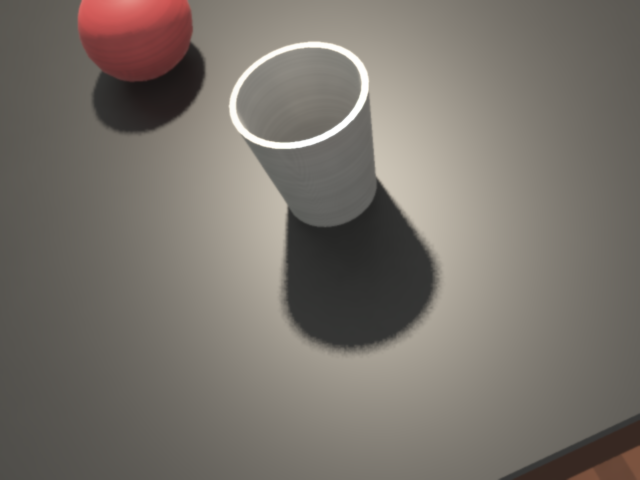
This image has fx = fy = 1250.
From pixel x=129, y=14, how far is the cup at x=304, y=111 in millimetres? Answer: roughly 131 mm
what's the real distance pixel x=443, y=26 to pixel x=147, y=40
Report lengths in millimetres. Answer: roughly 177 mm
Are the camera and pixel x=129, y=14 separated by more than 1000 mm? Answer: nope
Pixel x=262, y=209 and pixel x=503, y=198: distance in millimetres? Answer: roughly 134 mm
